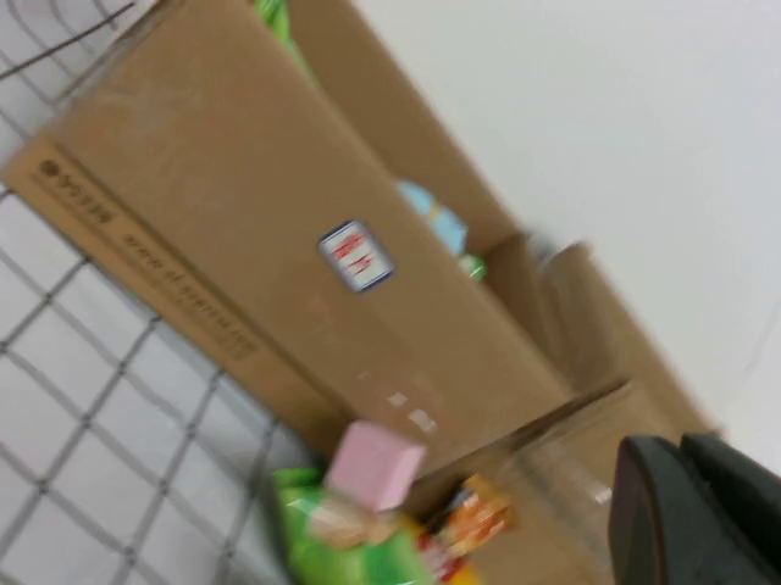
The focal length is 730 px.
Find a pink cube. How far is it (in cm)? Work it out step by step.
Position in the image: (375, 463)
Endpoints: (336, 450), (410, 483)
Size in the image = √((410 - 336)² + (483 - 450)²) = 81 px
Physical size ≈ 4.6 cm
Distance = focal length × physical size / size in the image = 730 × 4.6 / 81 = 41.5 cm
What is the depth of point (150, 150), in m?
0.34
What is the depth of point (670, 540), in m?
0.08
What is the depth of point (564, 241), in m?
0.64
